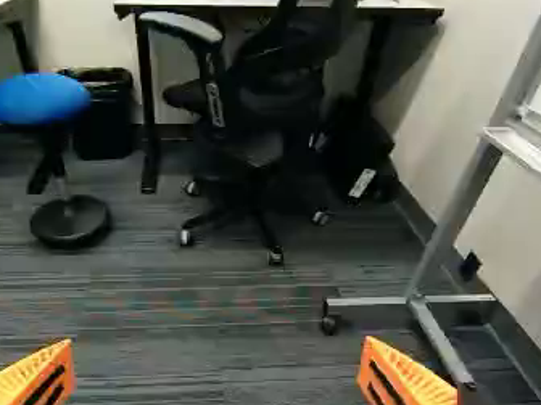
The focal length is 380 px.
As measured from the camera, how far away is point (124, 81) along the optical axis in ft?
6.489

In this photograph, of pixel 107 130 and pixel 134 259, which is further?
pixel 107 130

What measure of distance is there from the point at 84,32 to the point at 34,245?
112.6 cm

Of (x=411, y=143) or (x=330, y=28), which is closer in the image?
(x=330, y=28)

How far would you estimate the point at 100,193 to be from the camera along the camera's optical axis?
179.0 cm

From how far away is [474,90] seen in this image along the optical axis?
5.059ft

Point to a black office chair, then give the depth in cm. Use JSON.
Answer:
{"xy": [268, 102], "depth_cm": 128.8}

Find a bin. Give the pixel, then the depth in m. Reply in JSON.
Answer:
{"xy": [102, 119], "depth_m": 1.950}

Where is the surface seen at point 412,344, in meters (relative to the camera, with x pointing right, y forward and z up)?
(0.438, 1.229, -0.447)

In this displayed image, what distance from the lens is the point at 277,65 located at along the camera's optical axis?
1.204m

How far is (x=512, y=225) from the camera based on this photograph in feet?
4.266

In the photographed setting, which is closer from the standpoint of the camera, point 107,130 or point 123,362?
point 123,362

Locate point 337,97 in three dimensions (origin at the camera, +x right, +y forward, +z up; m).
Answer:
(0.340, 2.294, 0.559)

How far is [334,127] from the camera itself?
7.292 ft

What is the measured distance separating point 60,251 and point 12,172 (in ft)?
2.565

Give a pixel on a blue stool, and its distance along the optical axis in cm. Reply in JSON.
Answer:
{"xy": [39, 102], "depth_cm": 112.4}

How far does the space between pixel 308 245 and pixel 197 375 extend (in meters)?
0.758

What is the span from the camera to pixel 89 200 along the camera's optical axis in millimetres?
1578

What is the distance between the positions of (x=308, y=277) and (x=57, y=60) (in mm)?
1694

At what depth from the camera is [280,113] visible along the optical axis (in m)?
1.313
